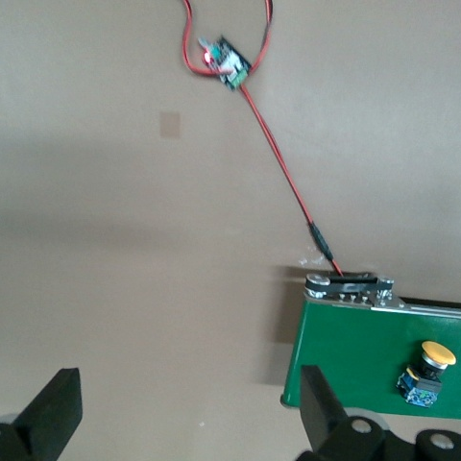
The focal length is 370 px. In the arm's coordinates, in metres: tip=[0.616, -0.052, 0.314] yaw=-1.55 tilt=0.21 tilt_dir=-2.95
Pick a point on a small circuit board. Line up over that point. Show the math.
Small circuit board: at (220, 57)
Where the gripper would land: (197, 209)
Offset right in the image: about 0.032 m
Offset up in the image: about 0.176 m
Image right, in the arm's axes = (cos(yaw), sin(yaw)) = (cos(-1.55), sin(-1.55)) = (0.021, -1.000)
Image up, in the arm's axes = (-sin(yaw), cos(yaw)) = (1.000, 0.021)
Move = offset right * image right + offset up * image up = 0.032 * (0.021, -1.000) + 0.176 * (1.000, 0.021) = (0.177, -0.028) m
Goal = tip + move = (0.616, -0.052) + (0.177, -0.028) = (0.793, -0.080) m
Distance to move = sqrt(0.177^2 + (-0.028)^2) = 0.179 m
Lined up to begin with (within 0.02 m)? 0.179 >= 0.02, so no
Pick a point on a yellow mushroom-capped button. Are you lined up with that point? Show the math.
Yellow mushroom-capped button: at (440, 354)
Where the gripper would land: (197, 209)
Offset right in the image: about 0.290 m
Offset up in the image: about -0.171 m
Image right, in the arm's axes = (cos(yaw), sin(yaw)) = (cos(-1.55), sin(-1.55)) = (0.021, -1.000)
Image up, in the arm's axes = (-sin(yaw), cos(yaw)) = (1.000, 0.021)
Move = offset right * image right + offset up * image up = 0.290 * (0.021, -1.000) + (-0.171) * (1.000, 0.021) = (-0.165, -0.294) m
Goal = tip + move = (0.616, -0.052) + (-0.165, -0.294) = (0.451, -0.346) m
Distance to move = sqrt((-0.165)^2 + (-0.294)^2) = 0.337 m
Lined up (within 0.02 m)? 0.337 >= 0.02, so no
